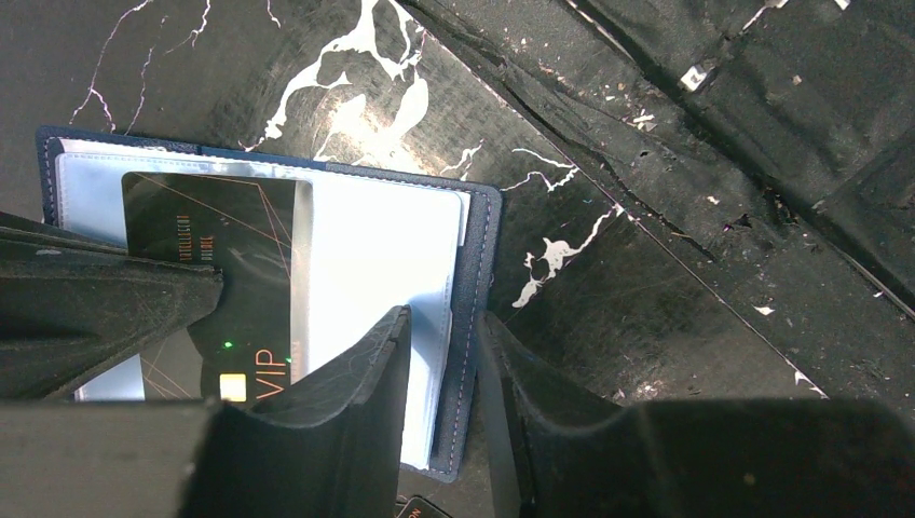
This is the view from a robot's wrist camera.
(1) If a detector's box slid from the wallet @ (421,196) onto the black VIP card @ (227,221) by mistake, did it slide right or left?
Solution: Left.
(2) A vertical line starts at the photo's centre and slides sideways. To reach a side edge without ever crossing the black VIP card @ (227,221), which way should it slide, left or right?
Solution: Right.
